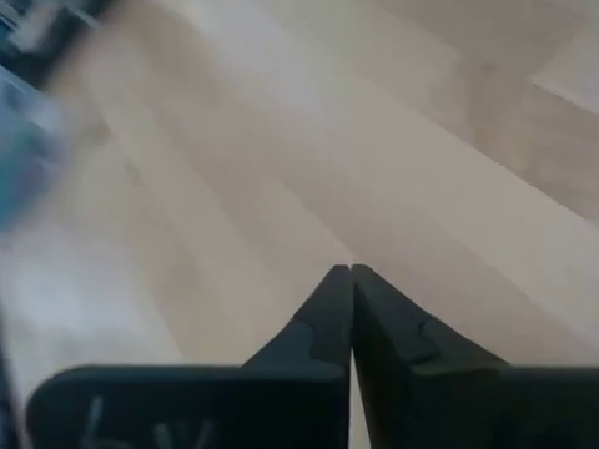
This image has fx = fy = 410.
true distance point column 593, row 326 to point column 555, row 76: 134 millimetres
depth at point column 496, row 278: 205 millimetres
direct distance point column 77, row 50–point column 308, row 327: 616 millimetres
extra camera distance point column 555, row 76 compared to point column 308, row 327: 148 millimetres
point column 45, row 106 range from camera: 495 millimetres
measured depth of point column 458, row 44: 256 millimetres
